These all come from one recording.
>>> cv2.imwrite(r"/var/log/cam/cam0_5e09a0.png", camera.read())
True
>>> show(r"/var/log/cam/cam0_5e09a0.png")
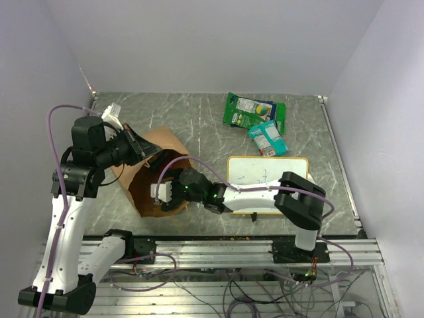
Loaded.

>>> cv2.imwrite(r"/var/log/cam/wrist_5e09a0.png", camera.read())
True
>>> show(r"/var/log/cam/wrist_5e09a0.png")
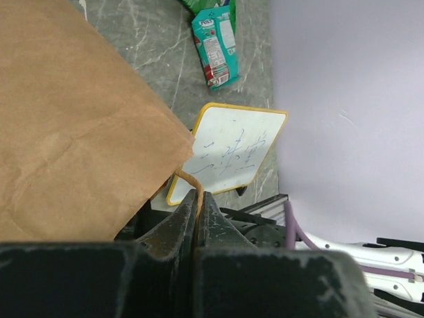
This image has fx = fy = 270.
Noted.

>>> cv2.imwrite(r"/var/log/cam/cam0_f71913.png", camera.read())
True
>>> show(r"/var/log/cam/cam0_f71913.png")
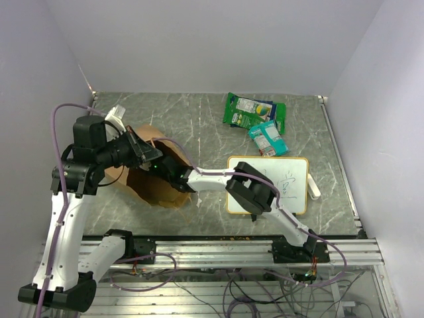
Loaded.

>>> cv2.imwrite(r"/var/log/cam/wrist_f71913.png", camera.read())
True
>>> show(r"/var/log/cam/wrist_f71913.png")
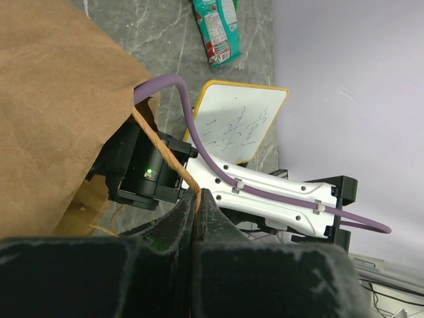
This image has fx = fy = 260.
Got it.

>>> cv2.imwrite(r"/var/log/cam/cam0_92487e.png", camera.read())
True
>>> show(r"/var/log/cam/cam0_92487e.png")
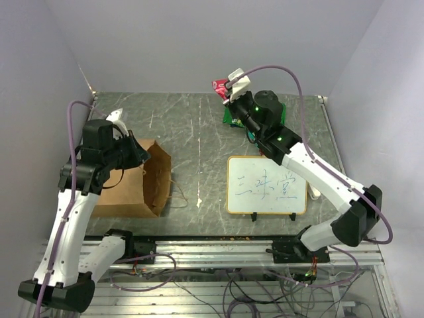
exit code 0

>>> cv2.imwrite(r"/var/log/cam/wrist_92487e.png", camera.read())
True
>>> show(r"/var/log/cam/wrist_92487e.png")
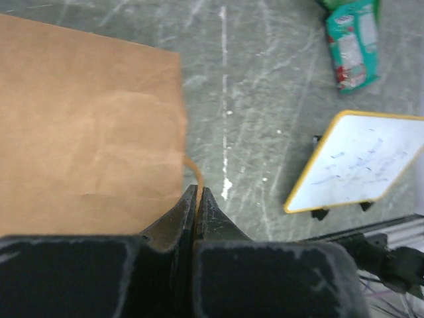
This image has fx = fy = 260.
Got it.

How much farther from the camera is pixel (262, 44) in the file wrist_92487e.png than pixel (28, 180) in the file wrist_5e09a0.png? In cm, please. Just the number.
32.8
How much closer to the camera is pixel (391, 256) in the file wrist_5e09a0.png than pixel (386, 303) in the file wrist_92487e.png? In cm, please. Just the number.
45.0
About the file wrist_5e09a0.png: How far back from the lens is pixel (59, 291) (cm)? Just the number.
3.1
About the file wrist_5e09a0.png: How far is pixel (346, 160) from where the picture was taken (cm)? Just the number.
80.3
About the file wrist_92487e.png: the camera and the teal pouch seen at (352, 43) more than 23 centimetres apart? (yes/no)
yes
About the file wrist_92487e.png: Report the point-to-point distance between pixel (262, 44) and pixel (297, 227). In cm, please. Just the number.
36.4
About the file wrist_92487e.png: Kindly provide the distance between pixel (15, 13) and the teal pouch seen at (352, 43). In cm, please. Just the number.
56.2
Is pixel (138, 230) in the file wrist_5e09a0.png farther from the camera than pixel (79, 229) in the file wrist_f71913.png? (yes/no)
no
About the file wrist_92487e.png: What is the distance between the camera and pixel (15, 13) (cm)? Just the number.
31.1
